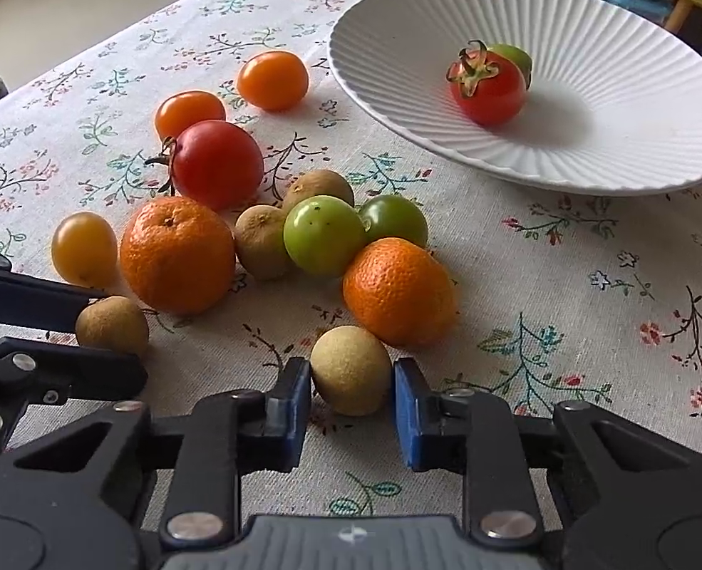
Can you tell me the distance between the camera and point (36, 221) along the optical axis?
22.5 cm

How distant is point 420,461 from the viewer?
0.098 m

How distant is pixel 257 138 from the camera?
25.9cm

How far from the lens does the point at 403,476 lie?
0.152m

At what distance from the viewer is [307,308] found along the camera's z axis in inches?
7.59

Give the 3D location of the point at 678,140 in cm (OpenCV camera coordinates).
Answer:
(15.3, -6.5, 20.7)

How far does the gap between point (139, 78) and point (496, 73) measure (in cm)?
22.5

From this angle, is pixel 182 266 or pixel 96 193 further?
pixel 96 193

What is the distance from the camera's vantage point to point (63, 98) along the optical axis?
11.71 inches

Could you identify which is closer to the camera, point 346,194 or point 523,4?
point 346,194

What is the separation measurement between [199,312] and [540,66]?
23.3 centimetres

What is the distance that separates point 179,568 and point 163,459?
4.0 cm

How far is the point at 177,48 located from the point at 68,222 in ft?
0.645

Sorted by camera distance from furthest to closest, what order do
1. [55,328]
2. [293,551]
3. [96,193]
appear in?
[96,193] → [55,328] → [293,551]

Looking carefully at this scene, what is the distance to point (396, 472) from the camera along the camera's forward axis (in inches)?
6.01

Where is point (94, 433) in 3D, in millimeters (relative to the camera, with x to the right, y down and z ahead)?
(-43, 26, 79)

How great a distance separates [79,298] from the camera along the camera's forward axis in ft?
0.558

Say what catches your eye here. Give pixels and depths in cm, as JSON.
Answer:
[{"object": "paler longan", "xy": [351, 368], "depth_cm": 13.9}]
